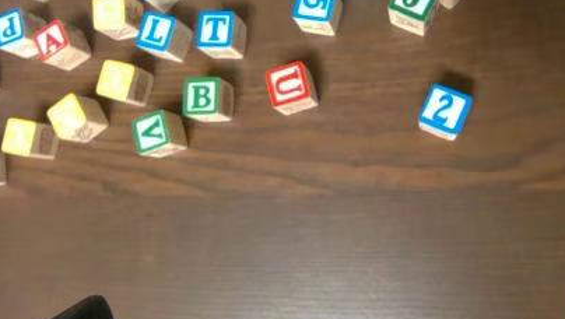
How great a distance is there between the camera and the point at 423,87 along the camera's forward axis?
0.345 m

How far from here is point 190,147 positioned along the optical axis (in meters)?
0.399

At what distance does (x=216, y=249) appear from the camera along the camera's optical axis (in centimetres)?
38.4

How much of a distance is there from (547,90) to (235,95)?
0.247 m

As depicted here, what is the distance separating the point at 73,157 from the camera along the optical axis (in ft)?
1.422

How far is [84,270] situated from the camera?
41.9 centimetres

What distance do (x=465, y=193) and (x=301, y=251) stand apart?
134mm

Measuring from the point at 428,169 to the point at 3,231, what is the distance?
0.391m

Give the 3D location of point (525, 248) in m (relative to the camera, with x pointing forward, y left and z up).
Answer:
(0.313, -0.176, -0.065)

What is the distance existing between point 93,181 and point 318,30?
0.791 ft

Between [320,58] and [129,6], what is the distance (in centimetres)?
17.2

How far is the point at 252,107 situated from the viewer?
386mm

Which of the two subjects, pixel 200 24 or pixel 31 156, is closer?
pixel 200 24

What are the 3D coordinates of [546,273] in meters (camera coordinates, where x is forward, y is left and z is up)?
(0.307, -0.189, -0.082)

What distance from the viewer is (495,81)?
0.329 m

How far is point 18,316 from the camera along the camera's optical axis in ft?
1.426

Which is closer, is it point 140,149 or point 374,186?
point 374,186

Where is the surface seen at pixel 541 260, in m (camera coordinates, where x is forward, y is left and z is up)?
(0.309, -0.187, -0.073)

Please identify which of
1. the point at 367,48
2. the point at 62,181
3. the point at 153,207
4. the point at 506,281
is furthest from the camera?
the point at 62,181

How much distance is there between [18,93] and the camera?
45.9 cm

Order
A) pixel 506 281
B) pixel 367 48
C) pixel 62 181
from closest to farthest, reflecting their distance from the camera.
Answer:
pixel 506 281
pixel 367 48
pixel 62 181

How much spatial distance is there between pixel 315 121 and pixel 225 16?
0.361 ft

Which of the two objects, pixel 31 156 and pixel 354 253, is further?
pixel 31 156
